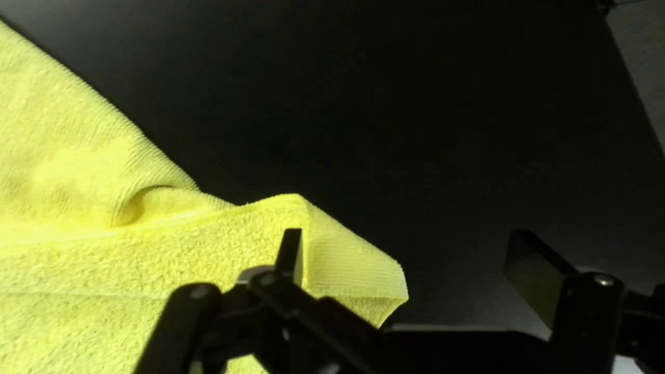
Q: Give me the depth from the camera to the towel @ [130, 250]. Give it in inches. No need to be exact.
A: 8
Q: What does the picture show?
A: A yellow towel lies on a black surface, with dark gripper fingers at the bottom of the view.
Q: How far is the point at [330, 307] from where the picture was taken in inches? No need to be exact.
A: 4
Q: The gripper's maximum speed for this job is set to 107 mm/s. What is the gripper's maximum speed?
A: 107 mm/s
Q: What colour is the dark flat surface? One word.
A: Black
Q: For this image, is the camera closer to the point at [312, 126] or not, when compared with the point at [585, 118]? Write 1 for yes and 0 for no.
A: 1
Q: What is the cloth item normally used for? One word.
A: Wiping
